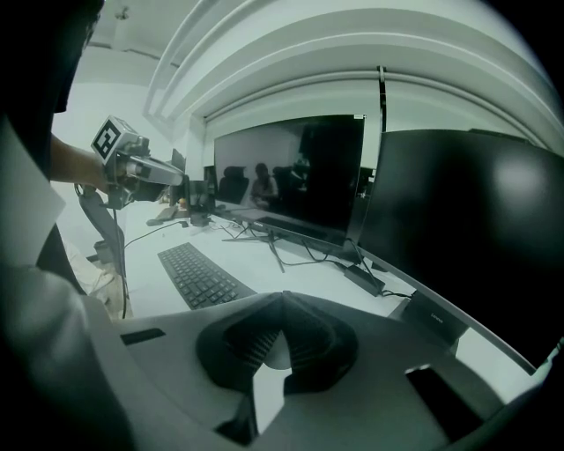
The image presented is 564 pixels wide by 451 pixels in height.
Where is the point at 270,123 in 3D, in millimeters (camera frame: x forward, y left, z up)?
(372, 41, 332)

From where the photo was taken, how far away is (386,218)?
265mm

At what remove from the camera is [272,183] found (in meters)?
0.427

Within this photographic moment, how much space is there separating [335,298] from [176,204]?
141.9 cm

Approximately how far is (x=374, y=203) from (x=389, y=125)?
0.602 meters

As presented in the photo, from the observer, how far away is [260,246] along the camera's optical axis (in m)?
0.561

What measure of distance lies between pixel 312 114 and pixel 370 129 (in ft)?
1.211

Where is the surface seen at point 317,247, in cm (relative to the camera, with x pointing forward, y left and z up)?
(54.5, -14.4, -9.5)

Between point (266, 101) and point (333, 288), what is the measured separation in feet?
4.233

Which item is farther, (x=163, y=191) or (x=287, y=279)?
(x=287, y=279)

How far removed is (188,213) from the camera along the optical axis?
2.866ft

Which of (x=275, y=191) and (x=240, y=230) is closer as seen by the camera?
(x=275, y=191)

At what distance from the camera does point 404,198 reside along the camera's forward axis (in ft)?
0.731

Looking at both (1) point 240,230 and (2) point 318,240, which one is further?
(1) point 240,230

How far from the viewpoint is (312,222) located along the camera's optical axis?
1.275 ft

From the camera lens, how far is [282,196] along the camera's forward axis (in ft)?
1.378

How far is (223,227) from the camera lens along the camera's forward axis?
703 millimetres

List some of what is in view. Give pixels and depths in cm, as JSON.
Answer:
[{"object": "keyboard", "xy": [197, 275], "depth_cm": 31.9}]
